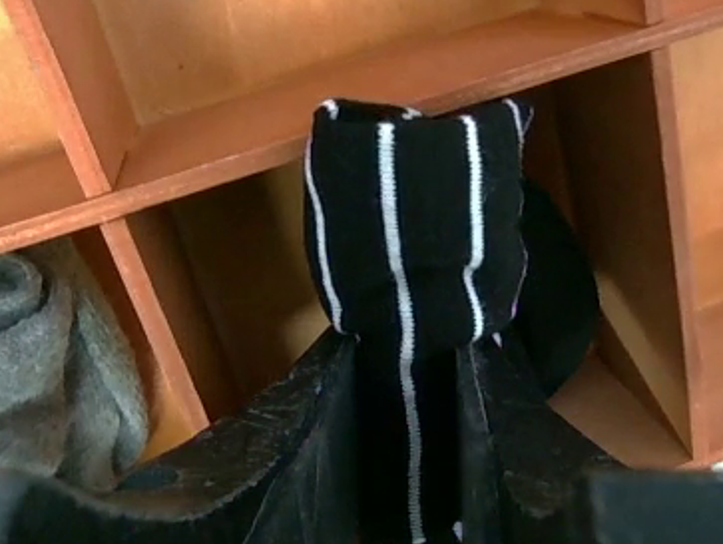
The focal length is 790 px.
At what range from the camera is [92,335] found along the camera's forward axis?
14.1 cm

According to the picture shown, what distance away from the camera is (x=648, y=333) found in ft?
0.480

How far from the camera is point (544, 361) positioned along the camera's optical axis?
0.146 m

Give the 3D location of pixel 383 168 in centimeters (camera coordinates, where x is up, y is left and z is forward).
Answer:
(1.4, -0.3, 10.7)

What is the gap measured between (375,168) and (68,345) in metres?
0.066

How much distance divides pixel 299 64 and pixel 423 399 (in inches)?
2.86

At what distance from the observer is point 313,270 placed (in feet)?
0.403

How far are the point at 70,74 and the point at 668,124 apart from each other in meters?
0.085

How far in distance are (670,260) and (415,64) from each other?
5.4cm

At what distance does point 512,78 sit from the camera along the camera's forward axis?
111 mm

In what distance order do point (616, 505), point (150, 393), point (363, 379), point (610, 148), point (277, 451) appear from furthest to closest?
point (150, 393)
point (610, 148)
point (363, 379)
point (277, 451)
point (616, 505)

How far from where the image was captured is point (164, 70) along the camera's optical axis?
0.142 metres

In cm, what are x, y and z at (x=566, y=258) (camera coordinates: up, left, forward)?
(0.3, -4.0, 15.1)

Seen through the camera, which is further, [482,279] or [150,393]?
[150,393]

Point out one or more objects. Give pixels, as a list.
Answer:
- orange tray (383, 90)

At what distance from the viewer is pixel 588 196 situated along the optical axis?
0.498 feet

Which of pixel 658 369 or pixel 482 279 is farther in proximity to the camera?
pixel 658 369

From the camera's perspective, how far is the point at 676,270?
0.125m
